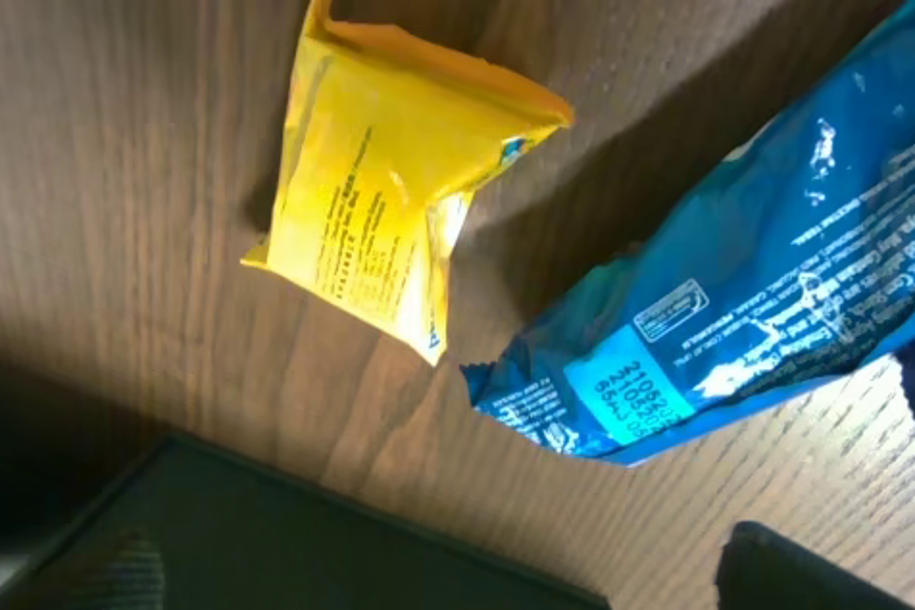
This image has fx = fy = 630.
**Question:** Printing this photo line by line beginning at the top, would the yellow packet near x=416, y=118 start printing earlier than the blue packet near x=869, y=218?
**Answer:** yes

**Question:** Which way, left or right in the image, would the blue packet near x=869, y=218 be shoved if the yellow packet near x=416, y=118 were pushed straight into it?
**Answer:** right

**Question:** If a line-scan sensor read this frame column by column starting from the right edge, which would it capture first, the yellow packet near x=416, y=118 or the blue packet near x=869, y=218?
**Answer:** the blue packet

